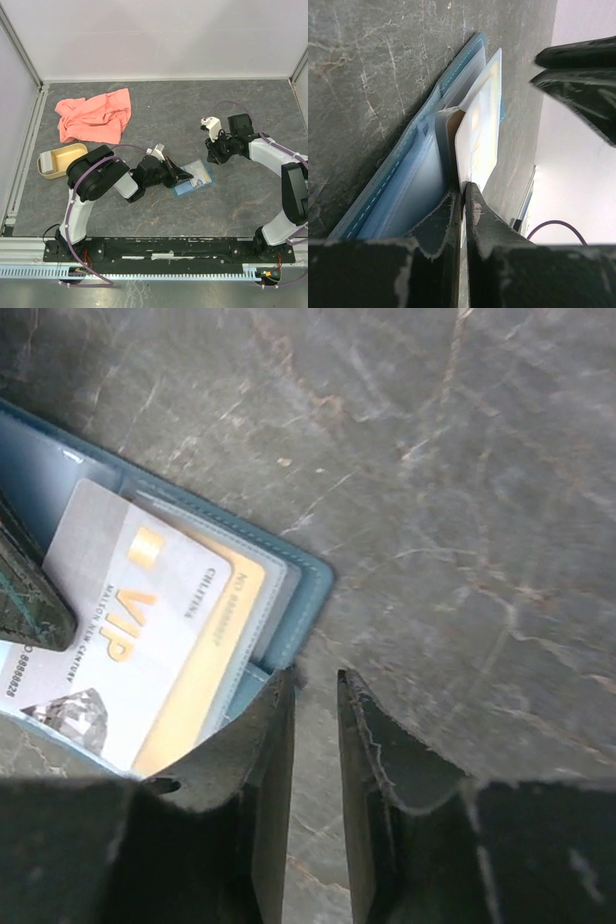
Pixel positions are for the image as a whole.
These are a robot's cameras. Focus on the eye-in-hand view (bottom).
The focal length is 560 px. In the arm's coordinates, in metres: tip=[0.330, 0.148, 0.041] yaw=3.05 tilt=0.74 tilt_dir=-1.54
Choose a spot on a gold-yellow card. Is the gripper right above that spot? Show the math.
Gold-yellow card: at (222, 649)
Spot straight below the gripper: (328, 652)
Gap right in the picture ≈ -0.032 m
Gap up in the picture ≈ 0.004 m
Picture right, in the arm's axes = (cos(yaw), sin(yaw)) = (cos(3.05), sin(3.05)) = (-0.996, 0.091)
Picture up, in the arm's axes = (-sin(yaw), cos(yaw)) = (-0.091, -0.996)
Move = gap right × picture right + gap up × picture up = -0.032 × (-0.996, 0.091) + 0.004 × (-0.091, -0.996) = (0.032, -0.007) m
Goal = tip + move = (0.330, 0.148) + (0.032, -0.007) = (0.362, 0.141) m
Distance to move = √(0.032² + (-0.007)²) = 0.033 m
Lined up (within 0.02 m)? 0.033 ≥ 0.02, so no
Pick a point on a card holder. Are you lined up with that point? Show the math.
Card holder: at (308, 580)
Spot straight below the gripper: (328, 652)
Gap right in the picture ≈ -0.006 m
Gap up in the picture ≈ 0.024 m
Picture right, in the arm's axes = (cos(yaw), sin(yaw)) = (cos(3.05), sin(3.05)) = (-0.996, 0.091)
Picture up, in the arm's axes = (-sin(yaw), cos(yaw)) = (-0.091, -0.996)
Move = gap right × picture right + gap up × picture up = -0.006 × (-0.996, 0.091) + 0.024 × (-0.091, -0.996) = (0.004, -0.024) m
Goal = tip + move = (0.330, 0.148) + (0.004, -0.024) = (0.334, 0.124) m
Distance to move = √(0.004² + (-0.024)²) = 0.024 m
Lined up (within 0.02 m)? 0.024 ≥ 0.02, so no
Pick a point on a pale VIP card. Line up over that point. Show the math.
Pale VIP card: at (120, 636)
Spot straight below the gripper: (328, 652)
Gap right in the picture ≈ -0.066 m
Gap up in the picture ≈ 0.007 m
Picture right, in the arm's axes = (cos(yaw), sin(yaw)) = (cos(3.05), sin(3.05)) = (-0.996, 0.091)
Picture up, in the arm's axes = (-sin(yaw), cos(yaw)) = (-0.091, -0.996)
Move = gap right × picture right + gap up × picture up = -0.066 × (-0.996, 0.091) + 0.007 × (-0.091, -0.996) = (0.065, -0.013) m
Goal = tip + move = (0.330, 0.148) + (0.065, -0.013) = (0.395, 0.135) m
Distance to move = √(0.065² + (-0.013)²) = 0.066 m
Lined up already (within 0.02 m)? 0.066 ≥ 0.02, so no
